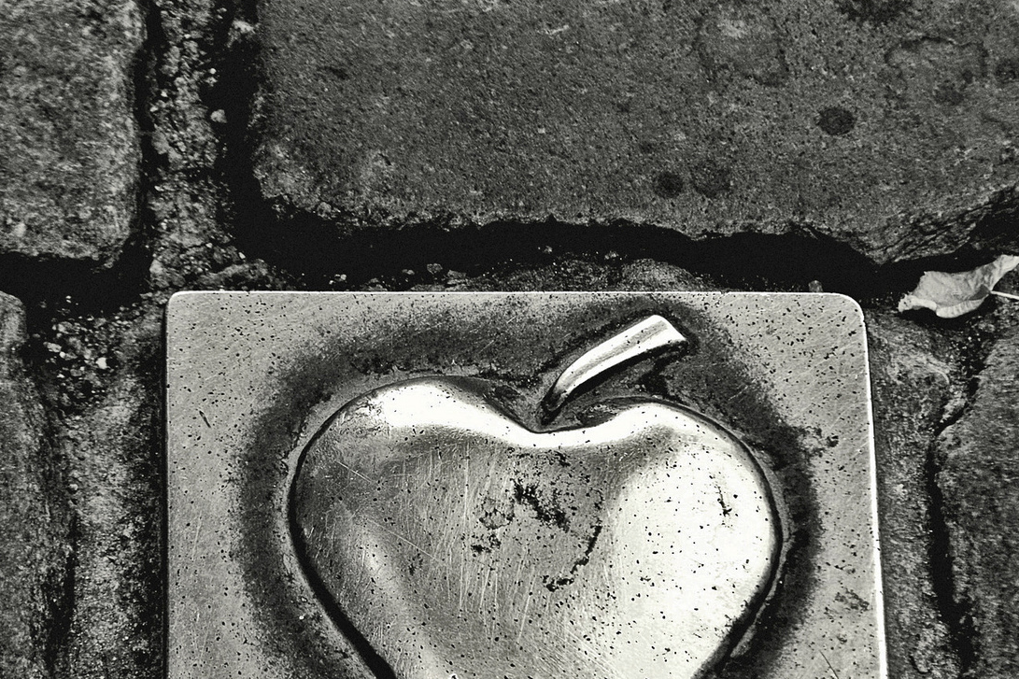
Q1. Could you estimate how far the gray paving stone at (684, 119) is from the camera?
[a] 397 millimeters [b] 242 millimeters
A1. [b]

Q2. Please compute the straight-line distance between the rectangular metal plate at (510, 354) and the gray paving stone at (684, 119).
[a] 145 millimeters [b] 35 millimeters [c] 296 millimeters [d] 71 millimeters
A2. [d]

